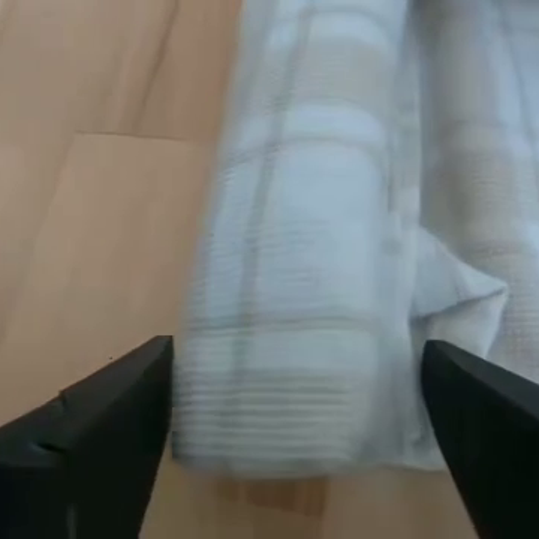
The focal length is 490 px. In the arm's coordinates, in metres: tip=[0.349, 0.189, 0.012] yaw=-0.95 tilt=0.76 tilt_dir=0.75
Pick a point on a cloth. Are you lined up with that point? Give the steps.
Cloth: pixel (476, 142)
Where the gripper would land if lowered vertically: (302, 354)
Error right in the image ≈ 0.054 m
Error up in the image ≈ 0.067 m
Image right, in the arm's axes = (cos(yaw), sin(yaw)) = (cos(-0.95), sin(-0.95)) = (0.582, -0.813)
Image up, in the arm's axes = (-sin(yaw), cos(yaw)) = (0.813, 0.582)
Move = error right * image right + error up * image up = 0.054 * (0.582, -0.813) + 0.067 * (0.813, 0.582) = (0.086, -0.005) m
Target = tip + move = (0.349, 0.189) + (0.086, -0.005) = (0.435, 0.184) m
Distance to move = sqrt(0.086^2 + (-0.005)^2) = 0.086 m
Lined up (within 0.02 m)? 0.086 >= 0.02, so no
